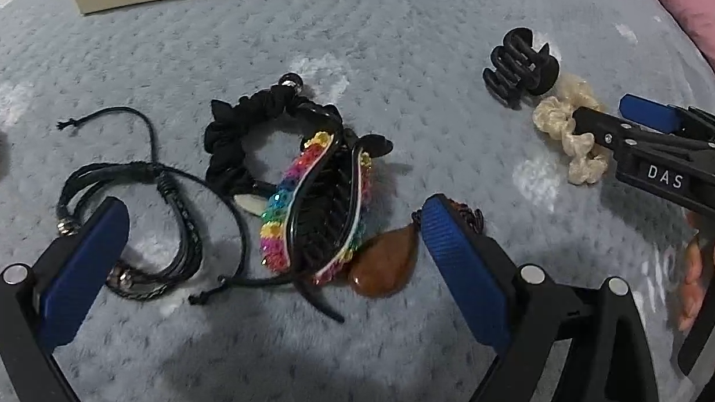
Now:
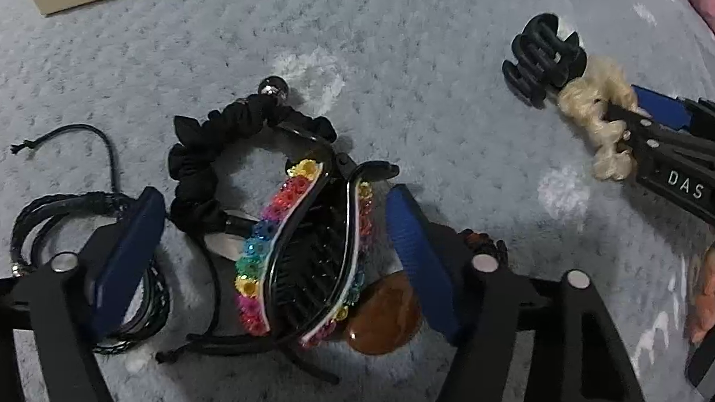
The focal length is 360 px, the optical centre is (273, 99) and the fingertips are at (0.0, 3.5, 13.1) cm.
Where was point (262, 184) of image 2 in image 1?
[280, 158]
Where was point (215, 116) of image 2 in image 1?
[245, 101]
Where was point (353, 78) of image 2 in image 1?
[356, 78]
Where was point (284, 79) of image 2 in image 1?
[299, 76]
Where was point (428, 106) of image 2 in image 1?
[418, 103]
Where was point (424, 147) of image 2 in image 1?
[414, 134]
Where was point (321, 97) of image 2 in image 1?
[329, 93]
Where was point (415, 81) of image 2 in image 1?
[408, 83]
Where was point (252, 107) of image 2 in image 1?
[275, 94]
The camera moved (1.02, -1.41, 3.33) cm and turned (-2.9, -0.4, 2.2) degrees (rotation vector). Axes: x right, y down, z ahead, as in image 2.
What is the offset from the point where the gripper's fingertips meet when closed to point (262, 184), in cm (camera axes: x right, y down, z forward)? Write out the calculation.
Match in image 1: (280, 158)
Lens distortion: small
With the camera's turn undone = (280, 158) rotated by (2.9, 0.4, -2.2) degrees = (284, 139)
Parallax in y = 139 - 184 = -45 px
Pixels from centre = 139 - 99 = 40 px
Depth = (focal length * move down - pixels from centre * move ahead) / parallax = (360 * (-1.41) - 40 * 3.33) / (-45) = (-507.6 - 133.2) / (-45) = -640.8 / (-45) = 14.2 cm
Right of the camera = (x - centre x) * depth / focal length = (262 - 273) * 14.2 / 360 = -0.4 cm
Down from the camera = (y - centre y) * depth / focal length = (184 - 99) * 14.2 / 360 = 3.4 cm
From the fingertips = (right, down, depth) - fingertips = (-0.4, 3.4, 14.2) - (0.0, 3.5, 13.1) = (-0.4, -0.1, 1.1) cm
Would closing now pinch that exact spot? maybe
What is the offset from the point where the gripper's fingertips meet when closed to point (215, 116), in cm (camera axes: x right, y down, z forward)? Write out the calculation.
Match in image 1: (245, 101)
Lens distortion: small
With the camera's turn undone = (245, 101) rotated by (2.9, 0.4, -2.2) degrees = (247, 84)
Parallax in x = 247 - 215 = 32 px
Pixels from centre = 247 - 273 = -26 px
Depth = (focal length * move right - pixels from centre * move ahead) / parallax = (360 * 1.02 - (-26) * 3.33) / 32 = (367.2 - (-86.58)) / 32 = 453.78 / 32 = 14.2 cm
Right of the camera = (x - centre x) * depth / focal length = (215 - 273) * 14.2 / 360 = -2.3 cm
Down from the camera = (y - centre y) * depth / focal length = (116 - 99) * 14.2 / 360 = 0.7 cm
From the fingertips = (right, down, depth) - fingertips = (-2.3, 0.7, 14.2) - (0.0, 3.5, 13.1) = (-2.3, -2.8, 1.1) cm
Would closing now pinch that exact spot? no
